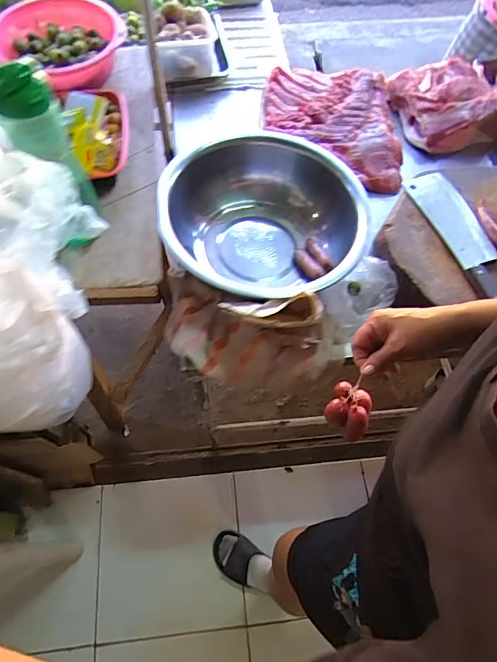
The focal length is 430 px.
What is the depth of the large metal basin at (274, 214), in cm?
83.0
